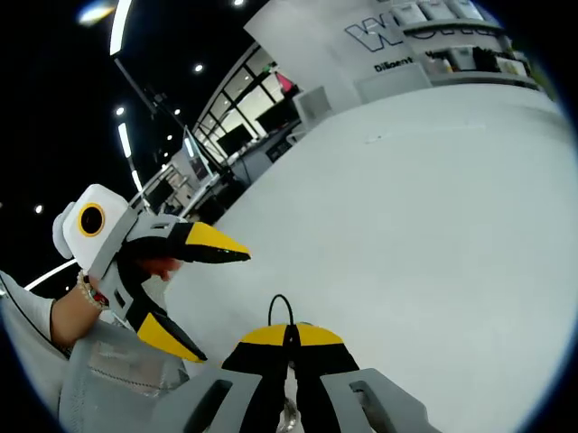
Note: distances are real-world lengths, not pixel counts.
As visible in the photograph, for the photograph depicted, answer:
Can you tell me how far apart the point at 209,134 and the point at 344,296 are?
5.22 metres

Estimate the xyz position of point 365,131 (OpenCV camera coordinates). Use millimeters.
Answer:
(212, -282, 468)

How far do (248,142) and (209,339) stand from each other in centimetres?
288.2

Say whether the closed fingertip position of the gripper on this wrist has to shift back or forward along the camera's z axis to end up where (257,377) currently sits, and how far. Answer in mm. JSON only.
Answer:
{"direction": "back", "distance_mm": 77}

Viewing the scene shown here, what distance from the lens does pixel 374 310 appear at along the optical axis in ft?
0.46

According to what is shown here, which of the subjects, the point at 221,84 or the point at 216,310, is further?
the point at 221,84

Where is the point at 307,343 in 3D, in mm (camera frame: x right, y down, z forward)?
(7, 53, 77)

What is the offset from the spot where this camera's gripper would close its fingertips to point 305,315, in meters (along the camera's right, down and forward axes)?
(0.010, 0.026, 0.053)

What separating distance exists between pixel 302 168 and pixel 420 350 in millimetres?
497

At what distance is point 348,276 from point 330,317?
0.154ft

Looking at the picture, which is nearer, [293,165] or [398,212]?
[398,212]

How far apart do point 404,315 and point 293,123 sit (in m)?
2.35

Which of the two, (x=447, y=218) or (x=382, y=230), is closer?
(x=447, y=218)

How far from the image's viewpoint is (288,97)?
2.04m

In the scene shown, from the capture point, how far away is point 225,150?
8.130 ft

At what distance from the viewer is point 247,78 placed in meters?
2.66

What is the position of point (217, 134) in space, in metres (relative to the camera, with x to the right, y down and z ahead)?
(-1.853, -2.346, 4.077)

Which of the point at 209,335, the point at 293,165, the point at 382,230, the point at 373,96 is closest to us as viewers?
the point at 382,230

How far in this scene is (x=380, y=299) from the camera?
14.6 cm

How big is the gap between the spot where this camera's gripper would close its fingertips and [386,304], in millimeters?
78

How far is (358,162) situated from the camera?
35.1 cm

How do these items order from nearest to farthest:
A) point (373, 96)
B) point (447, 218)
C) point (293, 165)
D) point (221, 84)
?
point (447, 218) → point (293, 165) → point (373, 96) → point (221, 84)

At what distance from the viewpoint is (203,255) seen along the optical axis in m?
0.12

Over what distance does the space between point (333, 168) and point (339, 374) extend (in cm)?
39.6

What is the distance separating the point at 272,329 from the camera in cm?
8.8

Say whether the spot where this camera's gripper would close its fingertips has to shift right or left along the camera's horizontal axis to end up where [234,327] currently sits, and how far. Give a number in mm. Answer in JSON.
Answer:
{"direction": "left", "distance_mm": 79}

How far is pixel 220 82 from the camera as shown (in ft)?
9.34
